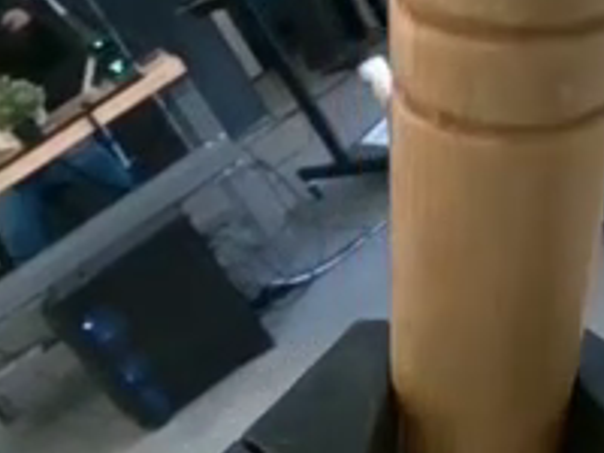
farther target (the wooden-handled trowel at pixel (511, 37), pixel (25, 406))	pixel (25, 406)
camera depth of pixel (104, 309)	9.3 ft
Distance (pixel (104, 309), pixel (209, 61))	4.6 ft
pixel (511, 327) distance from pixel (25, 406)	12.2 ft
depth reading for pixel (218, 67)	12.7 ft
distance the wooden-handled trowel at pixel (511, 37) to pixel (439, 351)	0.1 ft
